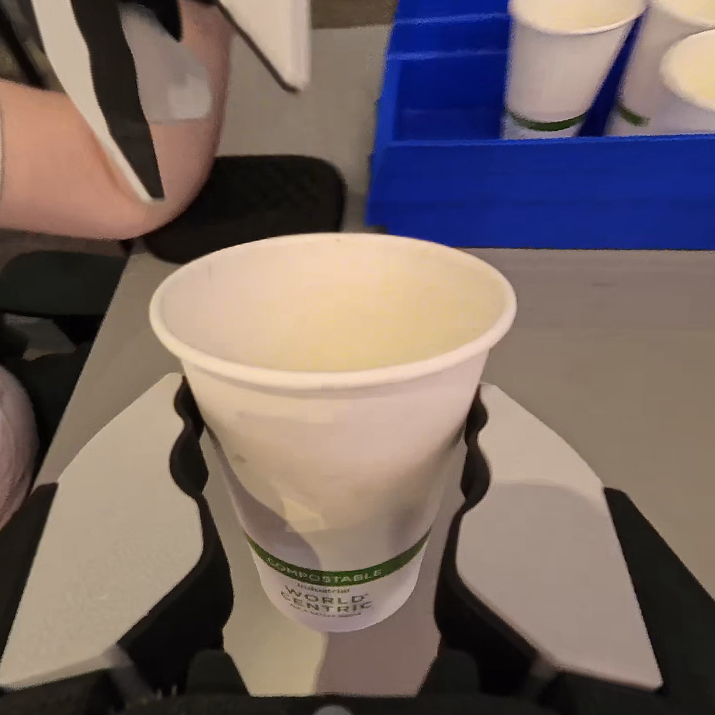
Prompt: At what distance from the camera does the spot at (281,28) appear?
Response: About 121 millimetres.

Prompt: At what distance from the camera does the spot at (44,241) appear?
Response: About 1521 millimetres.

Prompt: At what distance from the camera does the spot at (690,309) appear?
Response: About 362 millimetres.

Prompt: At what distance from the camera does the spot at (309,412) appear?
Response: About 89 millimetres.

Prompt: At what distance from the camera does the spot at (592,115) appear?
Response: About 492 millimetres.

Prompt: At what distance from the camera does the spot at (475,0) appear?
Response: About 442 millimetres.

